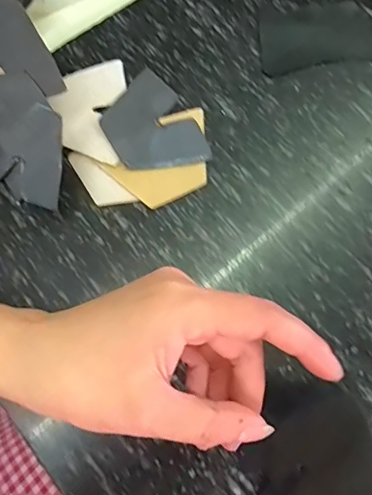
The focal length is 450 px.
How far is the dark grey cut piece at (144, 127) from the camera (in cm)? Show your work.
Endpoints: (141, 71), (204, 162)
Physical size ≈ 7.8 cm
Apparent size = √((204 − 141)² + (162 − 71)²) = 111 px
Depth = focal length × physical size ÷ apparent size = 450 × 7.8 ÷ 111 = 31.6 cm
